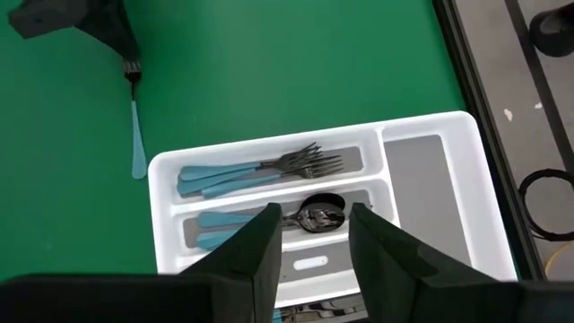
**Could you figure out which of the point at x=392, y=245 and the point at x=412, y=98 is farther away?**
point at x=412, y=98

**distance from camera to the point at x=319, y=247 in centimeters? Just the number.**
35.0

**Tell me how far it is between the point at x=20, y=53 and the point at x=73, y=243. Report lengths in centimeters. Just the number.**
24.4

**How far from the camera would you say the point at x=73, y=243 is in centimeters? Just the number.**
33.0

